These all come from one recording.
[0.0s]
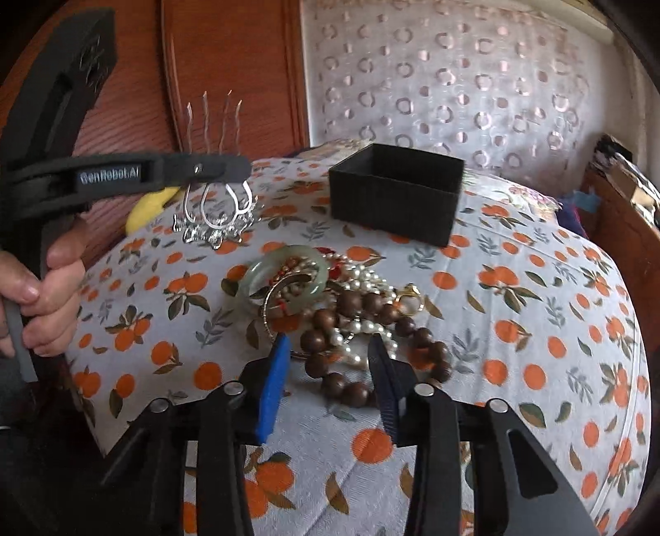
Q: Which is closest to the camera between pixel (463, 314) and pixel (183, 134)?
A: pixel (463, 314)
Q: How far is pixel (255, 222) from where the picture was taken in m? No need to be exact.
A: 0.27m
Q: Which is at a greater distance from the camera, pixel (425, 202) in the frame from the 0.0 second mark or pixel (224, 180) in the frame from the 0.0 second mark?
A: pixel (425, 202) in the frame from the 0.0 second mark
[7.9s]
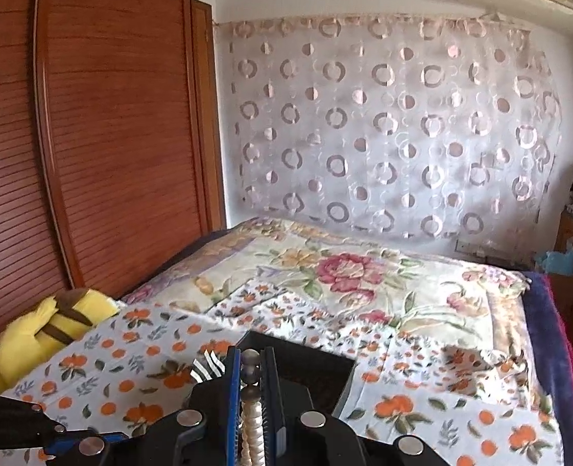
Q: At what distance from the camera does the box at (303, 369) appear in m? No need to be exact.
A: 0.32m
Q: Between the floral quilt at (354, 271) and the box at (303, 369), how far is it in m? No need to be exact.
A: 0.88m
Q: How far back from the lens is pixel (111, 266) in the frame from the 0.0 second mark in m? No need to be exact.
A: 0.24m
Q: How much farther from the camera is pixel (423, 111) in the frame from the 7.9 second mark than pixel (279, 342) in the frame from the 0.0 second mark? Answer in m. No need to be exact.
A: 1.61m
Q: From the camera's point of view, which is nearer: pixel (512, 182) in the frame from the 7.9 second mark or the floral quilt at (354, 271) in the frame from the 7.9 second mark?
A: the floral quilt at (354, 271) in the frame from the 7.9 second mark
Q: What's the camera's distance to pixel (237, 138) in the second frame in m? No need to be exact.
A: 2.28m
